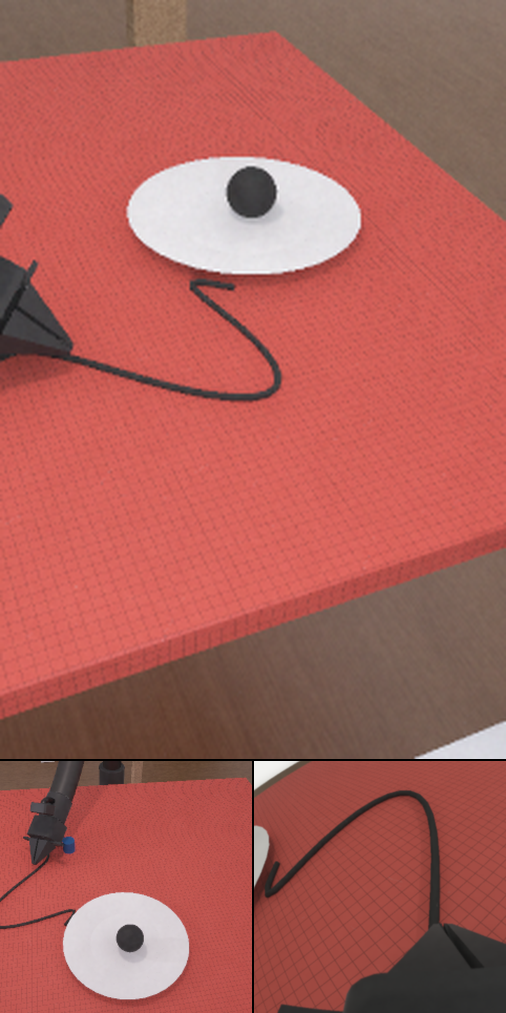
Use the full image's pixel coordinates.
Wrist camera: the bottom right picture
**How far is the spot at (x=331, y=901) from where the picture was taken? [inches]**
About 7.1 in

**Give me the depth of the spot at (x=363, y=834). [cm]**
About 22.4 cm

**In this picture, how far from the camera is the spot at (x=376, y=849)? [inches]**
About 8.0 in

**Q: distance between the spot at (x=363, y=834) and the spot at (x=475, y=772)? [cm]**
About 16.5 cm

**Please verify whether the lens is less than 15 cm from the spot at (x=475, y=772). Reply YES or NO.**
NO

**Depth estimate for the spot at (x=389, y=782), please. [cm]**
About 28.4 cm

